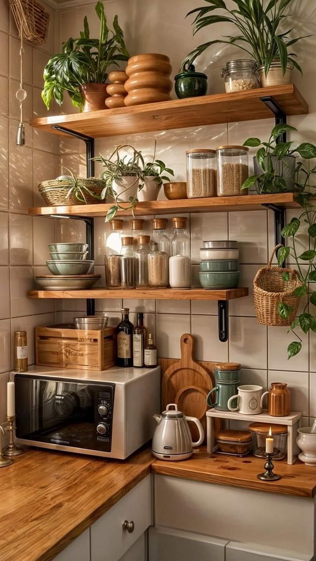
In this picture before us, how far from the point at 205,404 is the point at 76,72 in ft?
4.50

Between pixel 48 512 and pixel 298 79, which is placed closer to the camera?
pixel 48 512

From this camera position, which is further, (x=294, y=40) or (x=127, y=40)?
(x=127, y=40)

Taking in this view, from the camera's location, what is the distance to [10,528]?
57.8 inches

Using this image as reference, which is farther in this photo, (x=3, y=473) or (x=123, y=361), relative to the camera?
(x=123, y=361)

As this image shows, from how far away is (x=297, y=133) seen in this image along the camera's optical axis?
2027 mm

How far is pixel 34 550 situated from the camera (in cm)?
136

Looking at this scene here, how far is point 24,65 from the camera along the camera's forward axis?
225 cm

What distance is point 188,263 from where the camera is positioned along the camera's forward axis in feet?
6.77

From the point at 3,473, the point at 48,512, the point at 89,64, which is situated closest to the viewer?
the point at 48,512

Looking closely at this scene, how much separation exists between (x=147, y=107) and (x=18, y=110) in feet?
1.84

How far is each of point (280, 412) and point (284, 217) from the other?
0.70m

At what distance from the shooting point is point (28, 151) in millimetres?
2285

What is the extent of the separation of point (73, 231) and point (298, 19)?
1.21 metres

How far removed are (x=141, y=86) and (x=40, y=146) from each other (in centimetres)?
56

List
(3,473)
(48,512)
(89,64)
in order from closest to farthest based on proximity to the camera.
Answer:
(48,512) → (3,473) → (89,64)

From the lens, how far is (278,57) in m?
1.85

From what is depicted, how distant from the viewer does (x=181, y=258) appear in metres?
2.05

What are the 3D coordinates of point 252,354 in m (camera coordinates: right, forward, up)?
(0.36, 2.13, -0.28)

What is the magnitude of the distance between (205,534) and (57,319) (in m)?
1.08

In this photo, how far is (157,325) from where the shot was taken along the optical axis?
2293 millimetres

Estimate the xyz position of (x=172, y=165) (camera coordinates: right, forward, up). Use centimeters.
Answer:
(6, 225, 46)

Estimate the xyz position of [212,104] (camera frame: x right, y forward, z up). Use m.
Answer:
(0.18, 1.91, 0.59)
